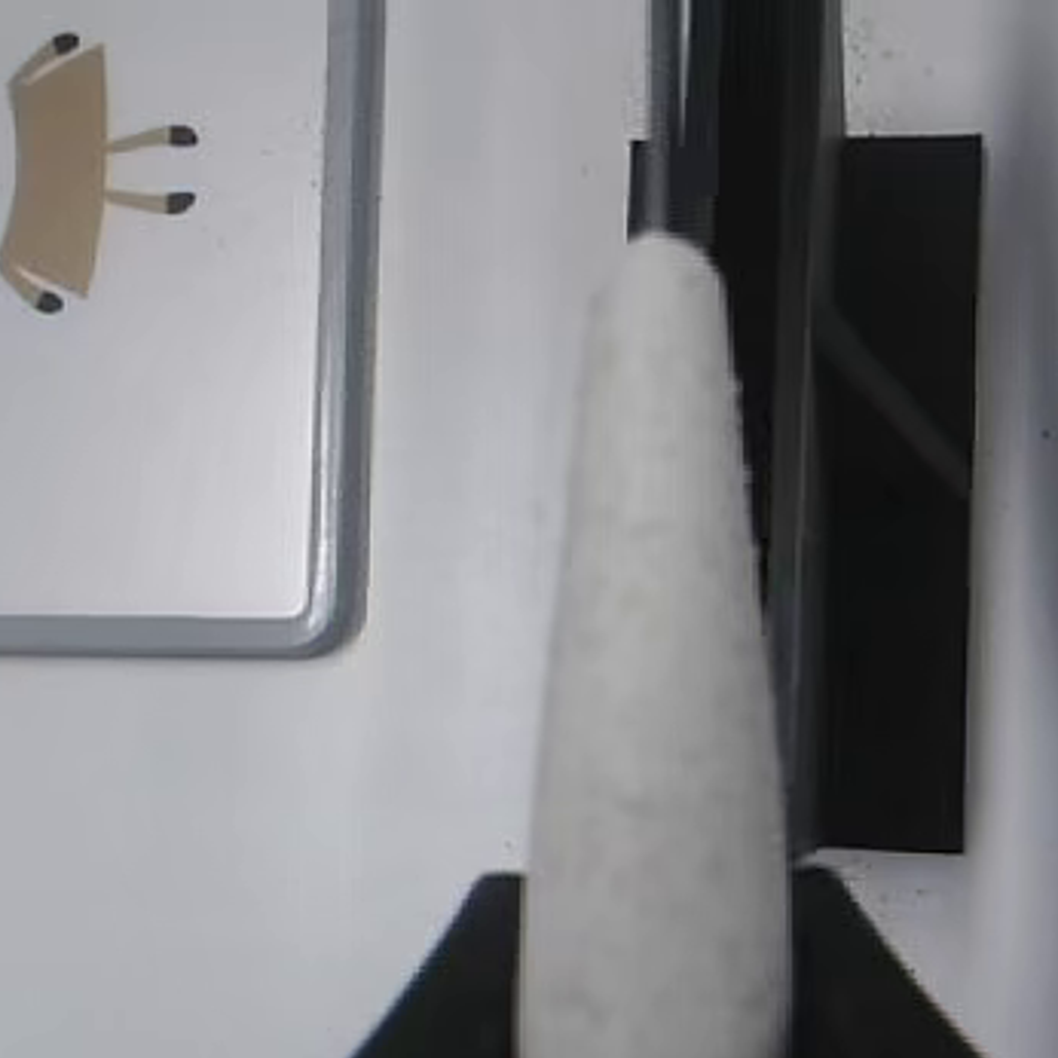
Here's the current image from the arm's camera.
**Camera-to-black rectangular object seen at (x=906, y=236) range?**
32.9 centimeters

